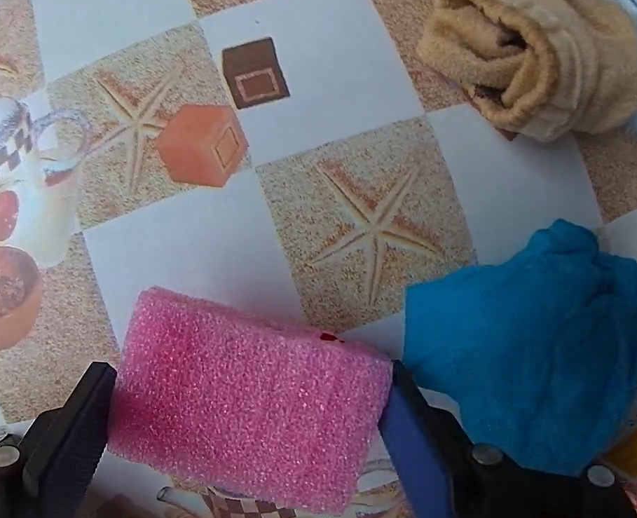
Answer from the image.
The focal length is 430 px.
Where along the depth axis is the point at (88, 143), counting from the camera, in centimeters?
13.6 cm
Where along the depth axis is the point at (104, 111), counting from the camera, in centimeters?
13.6 cm
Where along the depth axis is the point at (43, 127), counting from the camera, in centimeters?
13.4 cm
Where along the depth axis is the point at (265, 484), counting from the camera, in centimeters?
9.7 cm
